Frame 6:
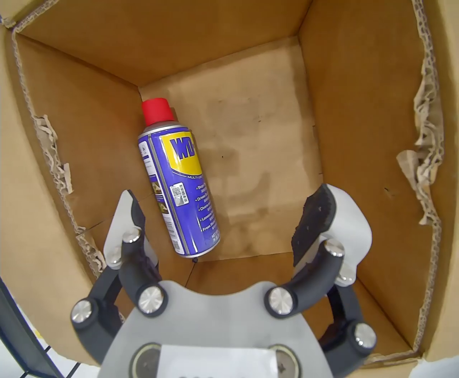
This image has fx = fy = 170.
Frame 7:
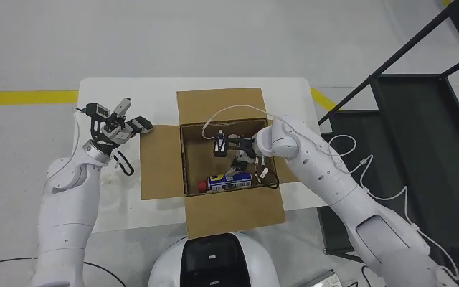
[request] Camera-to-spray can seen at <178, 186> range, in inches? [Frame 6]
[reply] 7.6 inches
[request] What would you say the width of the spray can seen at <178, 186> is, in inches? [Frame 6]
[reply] 2.4 inches
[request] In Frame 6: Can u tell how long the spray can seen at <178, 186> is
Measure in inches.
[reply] 7.7 inches
